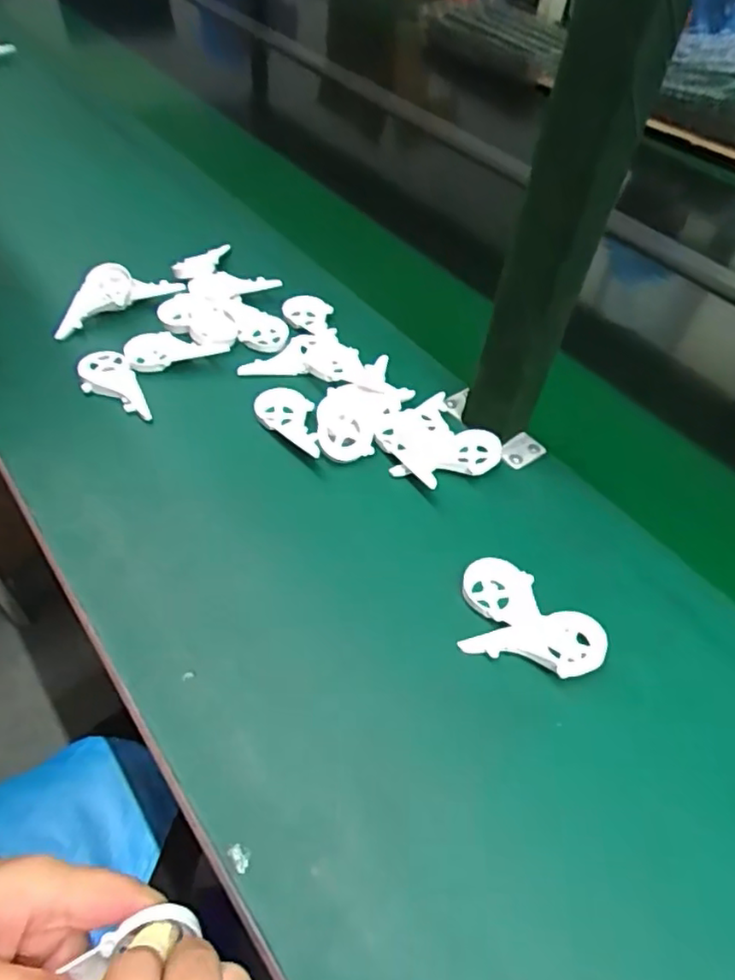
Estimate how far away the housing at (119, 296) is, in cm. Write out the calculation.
Edge pixels: (54, 337), (183, 283)
Actual size ≈ 14.1 cm
Size in the image = √((183 − 54)² + (337 − 283)²) = 140 px
Focal length ≈ 620 px
Distance from the camera = focal length × actual size ÷ size in the image = 620 × 14.1 ÷ 140 = 62.4 cm
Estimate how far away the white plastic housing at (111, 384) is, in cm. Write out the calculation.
Edge pixels: (76, 371), (148, 404)
Actual size ≈ 7.0 cm
Size in the image = √((148 − 76)² + (404 − 371)²) = 79 px
Distance from the camera = focal length × actual size ÷ size in the image = 620 × 7.0 ÷ 79 = 54.9 cm
